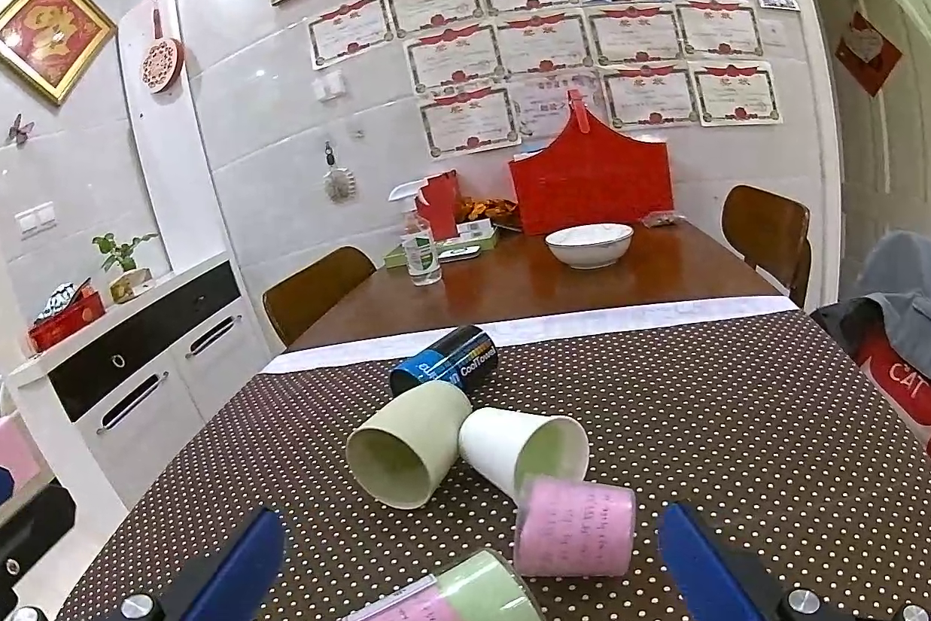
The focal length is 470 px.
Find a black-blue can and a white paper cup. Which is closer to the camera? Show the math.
Black-blue can: at (444, 361), depth: about 47.0 cm
White paper cup: at (524, 448), depth: about 31.6 cm
Comparison: 31.6 < 47.0
Closer to the camera: white paper cup
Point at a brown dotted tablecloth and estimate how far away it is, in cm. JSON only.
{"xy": [734, 439], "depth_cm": 34.8}
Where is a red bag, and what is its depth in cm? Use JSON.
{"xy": [591, 179], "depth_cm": 107.9}
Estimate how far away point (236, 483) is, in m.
0.449
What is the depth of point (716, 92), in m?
1.049
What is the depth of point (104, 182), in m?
1.233
